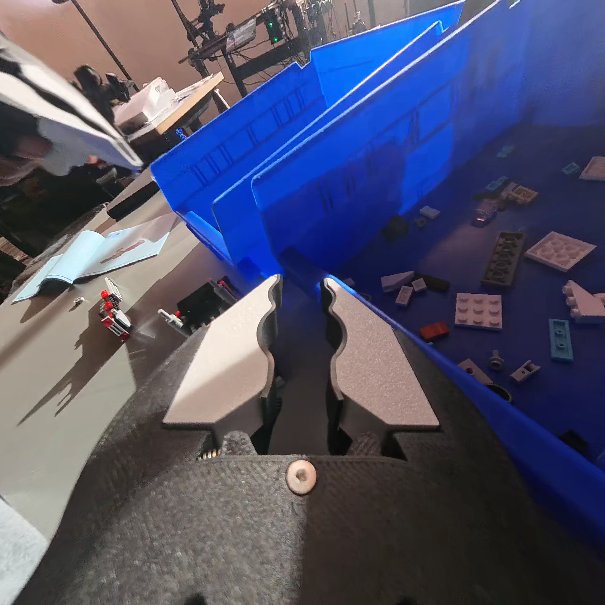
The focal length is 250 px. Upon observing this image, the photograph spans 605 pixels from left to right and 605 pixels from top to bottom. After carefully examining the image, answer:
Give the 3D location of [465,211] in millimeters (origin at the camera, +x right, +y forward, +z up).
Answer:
(139, 216, 78)

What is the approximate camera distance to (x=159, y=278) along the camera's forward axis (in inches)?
13.69

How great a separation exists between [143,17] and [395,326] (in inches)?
192.90

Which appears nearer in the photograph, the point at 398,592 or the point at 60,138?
the point at 398,592

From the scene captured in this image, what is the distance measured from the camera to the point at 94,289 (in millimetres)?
405

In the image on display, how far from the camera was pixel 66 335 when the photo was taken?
35.0cm

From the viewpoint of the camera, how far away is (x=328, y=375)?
0.583 feet

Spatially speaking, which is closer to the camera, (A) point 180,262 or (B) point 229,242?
(B) point 229,242

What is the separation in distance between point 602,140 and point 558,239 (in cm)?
12.3

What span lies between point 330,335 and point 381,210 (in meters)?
0.163

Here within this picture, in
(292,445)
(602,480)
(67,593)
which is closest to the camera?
(67,593)

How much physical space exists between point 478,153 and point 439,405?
0.949ft

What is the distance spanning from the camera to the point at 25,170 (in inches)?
9.43

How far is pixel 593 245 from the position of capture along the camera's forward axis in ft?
0.506

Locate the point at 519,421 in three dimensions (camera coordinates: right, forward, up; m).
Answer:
(0.075, 0.088, -0.041)

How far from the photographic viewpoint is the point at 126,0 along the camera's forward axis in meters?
2.954

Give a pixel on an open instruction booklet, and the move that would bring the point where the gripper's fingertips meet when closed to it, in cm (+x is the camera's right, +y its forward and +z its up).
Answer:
[98, 252], offset (-39.0, 33.4, 8.2)

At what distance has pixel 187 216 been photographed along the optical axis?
30.8 cm
